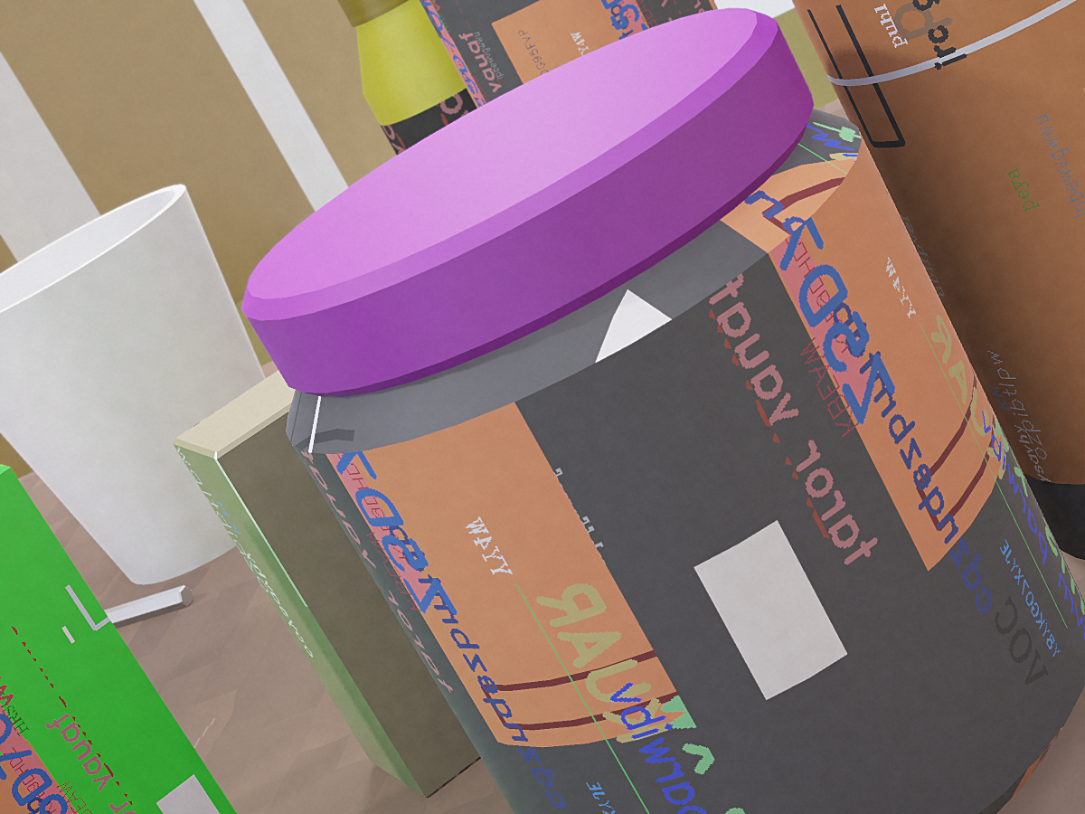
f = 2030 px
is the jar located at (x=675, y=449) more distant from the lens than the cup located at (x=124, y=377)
No.

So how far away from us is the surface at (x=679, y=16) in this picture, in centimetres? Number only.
55.5

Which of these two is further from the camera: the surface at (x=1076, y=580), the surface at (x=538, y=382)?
surface at (x=1076, y=580)

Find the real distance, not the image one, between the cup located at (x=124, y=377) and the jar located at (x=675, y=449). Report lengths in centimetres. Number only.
30.7

